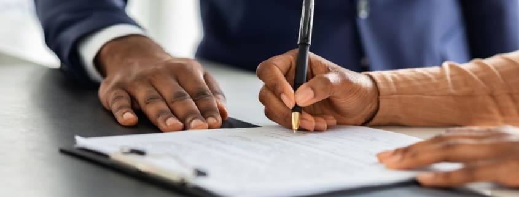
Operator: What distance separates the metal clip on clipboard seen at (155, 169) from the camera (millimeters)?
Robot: 935
